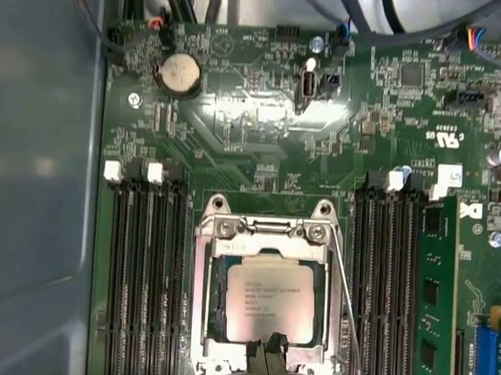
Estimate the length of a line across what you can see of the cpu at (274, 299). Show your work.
True size ≈ 4.4 cm
Edges: (225, 298), (314, 300)
Size in the image = sqrt((314 - 225)^2 + (300 - 298)^2) = 89 px
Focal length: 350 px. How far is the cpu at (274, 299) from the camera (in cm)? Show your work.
Distance from the camera = focal length * true size / size in the image = 350 * 4.4 / 89 = 17.3 cm
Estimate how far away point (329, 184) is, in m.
0.183
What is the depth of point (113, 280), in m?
0.177
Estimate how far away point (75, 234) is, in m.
0.164
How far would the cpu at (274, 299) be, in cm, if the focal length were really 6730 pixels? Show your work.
Distance from the camera = focal length * true size / size in the image = 6730 * 4.4 / 89 = 332.7 cm
